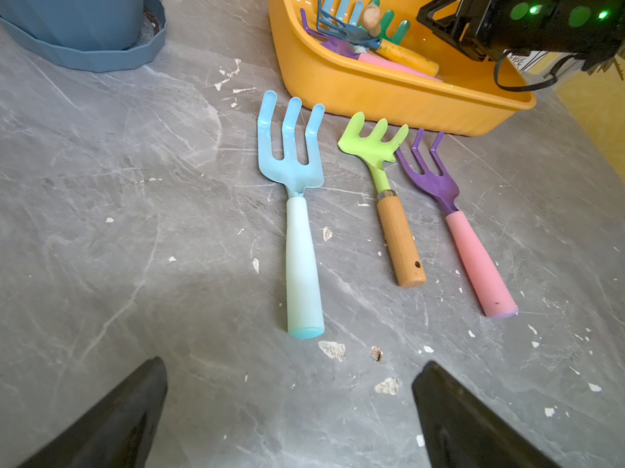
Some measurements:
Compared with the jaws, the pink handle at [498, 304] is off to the right.
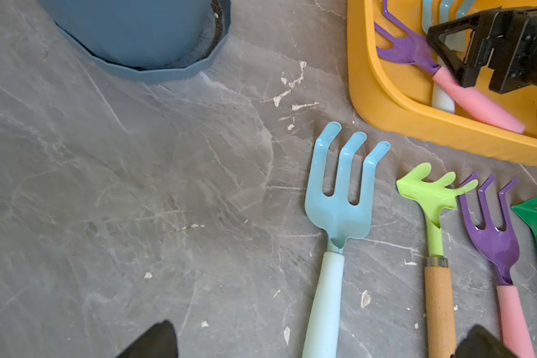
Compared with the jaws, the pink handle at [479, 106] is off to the right.
